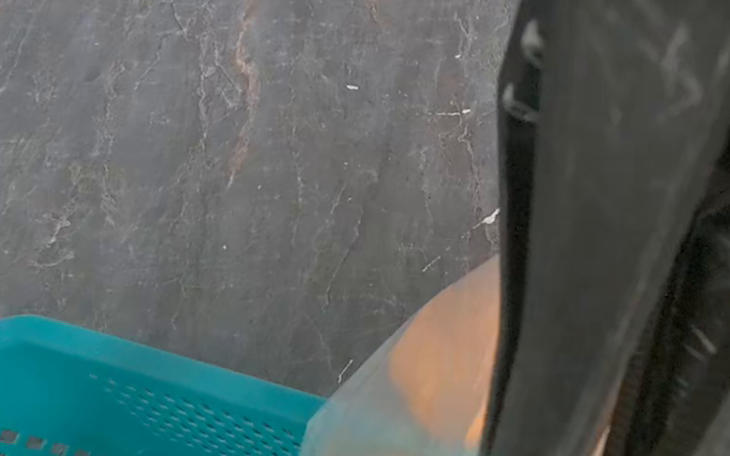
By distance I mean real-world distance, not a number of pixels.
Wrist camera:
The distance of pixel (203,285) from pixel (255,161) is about 0.092m.
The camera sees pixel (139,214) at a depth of 0.502m.
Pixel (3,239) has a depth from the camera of 0.523m.
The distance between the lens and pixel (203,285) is 0.462m.
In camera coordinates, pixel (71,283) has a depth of 0.491m.
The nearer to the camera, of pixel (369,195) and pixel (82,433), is pixel (82,433).
